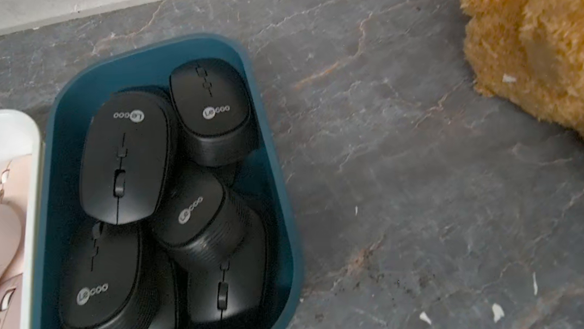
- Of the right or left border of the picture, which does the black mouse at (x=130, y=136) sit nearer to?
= left
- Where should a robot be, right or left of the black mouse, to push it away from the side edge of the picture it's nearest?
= left
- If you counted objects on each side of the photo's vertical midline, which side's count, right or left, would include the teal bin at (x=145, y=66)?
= left
